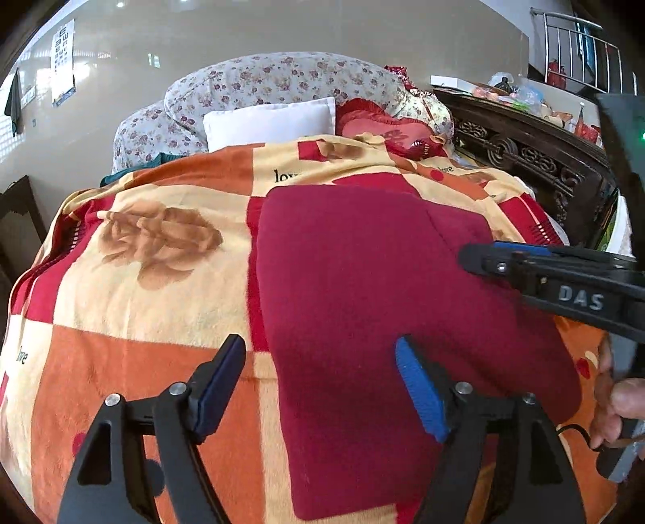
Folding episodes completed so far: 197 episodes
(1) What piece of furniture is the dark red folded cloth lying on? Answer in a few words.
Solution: A bed with a patterned blanket
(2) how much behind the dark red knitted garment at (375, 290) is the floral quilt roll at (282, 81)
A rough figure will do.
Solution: Approximately 49 cm.
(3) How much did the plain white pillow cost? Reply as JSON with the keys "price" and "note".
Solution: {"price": null, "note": "The photo can't show what the pillow cost."}
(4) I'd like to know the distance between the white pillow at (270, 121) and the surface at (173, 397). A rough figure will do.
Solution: Approximately 72 cm.
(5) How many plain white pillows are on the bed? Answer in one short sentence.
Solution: There is one plain white pillow on the bed.
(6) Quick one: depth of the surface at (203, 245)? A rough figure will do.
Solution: Approximately 25 cm.
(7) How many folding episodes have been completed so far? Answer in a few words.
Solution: 197 episodes
